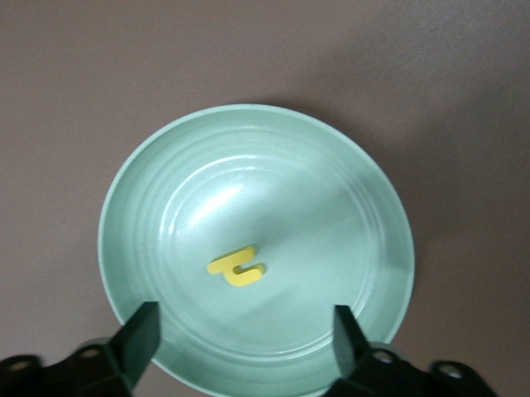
(1) Turning the camera which way, right or left, would fail to move the green plate at (364, 182) toward the centre of the frame?
Solution: left
(2) Pushed sideways the long way to the frame's border, which border does the green plate at (364, 182) hit, left or right?
Solution: left
